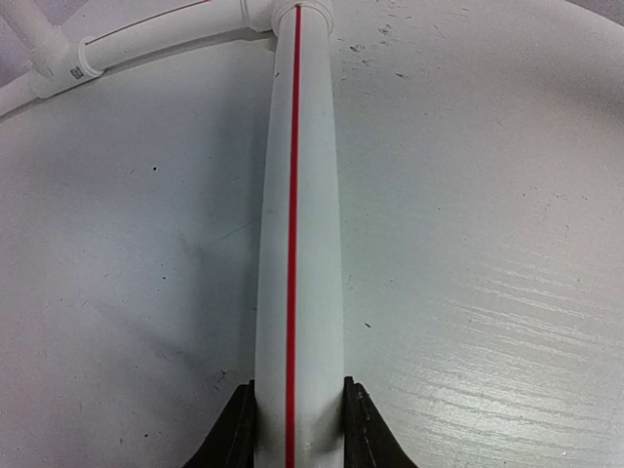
Question: Tell me the distance from the viewpoint to the surface at column 176, row 346.
Answer: Around 11cm.

Question: Tell me the distance from the viewpoint to the surface at column 590, row 223.
Answer: Around 10cm.

Question: Tell me the distance from the viewpoint to the surface at column 580, row 231.
Answer: Around 10cm.

Question: Tell me the distance from the viewpoint to the surface at column 43, row 194.
Answer: Around 16cm.

